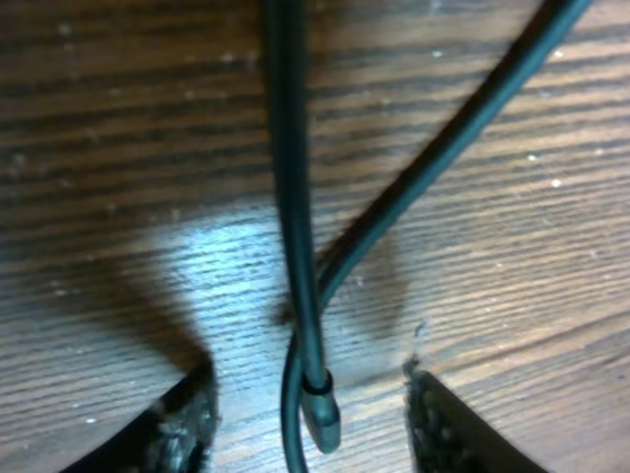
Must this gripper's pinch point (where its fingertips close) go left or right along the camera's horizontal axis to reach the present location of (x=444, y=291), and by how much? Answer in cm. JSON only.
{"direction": "right", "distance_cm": 3.0}

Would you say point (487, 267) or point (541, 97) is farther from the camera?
point (487, 267)

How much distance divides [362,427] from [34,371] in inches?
3.53

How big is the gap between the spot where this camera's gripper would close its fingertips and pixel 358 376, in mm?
20

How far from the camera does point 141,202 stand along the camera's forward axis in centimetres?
6.5

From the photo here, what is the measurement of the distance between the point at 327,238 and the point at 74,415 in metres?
0.070

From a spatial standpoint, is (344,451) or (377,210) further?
(344,451)

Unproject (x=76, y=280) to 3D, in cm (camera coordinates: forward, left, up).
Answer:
(7.2, 4.0, -0.7)

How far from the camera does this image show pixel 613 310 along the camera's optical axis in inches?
4.73

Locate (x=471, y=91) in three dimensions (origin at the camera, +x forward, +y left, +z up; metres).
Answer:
(0.066, -0.024, 0.023)

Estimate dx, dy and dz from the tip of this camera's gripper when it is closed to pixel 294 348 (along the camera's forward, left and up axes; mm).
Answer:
(-1, 4, 9)

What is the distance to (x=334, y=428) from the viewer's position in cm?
10.8

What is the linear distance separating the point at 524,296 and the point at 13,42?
4.32 inches

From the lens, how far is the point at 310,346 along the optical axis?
0.291ft

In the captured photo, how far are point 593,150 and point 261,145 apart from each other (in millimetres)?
63

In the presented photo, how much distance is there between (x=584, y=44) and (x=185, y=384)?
0.292ft

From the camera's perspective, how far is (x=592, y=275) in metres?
0.106

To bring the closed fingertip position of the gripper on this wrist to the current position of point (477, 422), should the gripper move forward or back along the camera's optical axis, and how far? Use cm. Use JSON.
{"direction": "back", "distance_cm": 2.7}

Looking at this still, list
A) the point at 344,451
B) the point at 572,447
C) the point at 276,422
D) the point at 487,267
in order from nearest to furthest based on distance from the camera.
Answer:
the point at 487,267, the point at 276,422, the point at 344,451, the point at 572,447

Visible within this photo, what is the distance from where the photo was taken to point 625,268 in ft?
0.354

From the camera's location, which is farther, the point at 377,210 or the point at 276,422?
the point at 276,422

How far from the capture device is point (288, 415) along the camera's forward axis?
10.3cm

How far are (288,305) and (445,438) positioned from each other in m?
0.038

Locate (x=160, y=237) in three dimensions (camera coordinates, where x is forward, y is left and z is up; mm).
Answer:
(70, 25, 0)

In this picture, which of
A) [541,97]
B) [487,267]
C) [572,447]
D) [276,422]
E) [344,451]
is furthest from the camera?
[572,447]

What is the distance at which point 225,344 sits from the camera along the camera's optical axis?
9.1cm

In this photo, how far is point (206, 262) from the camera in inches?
2.97
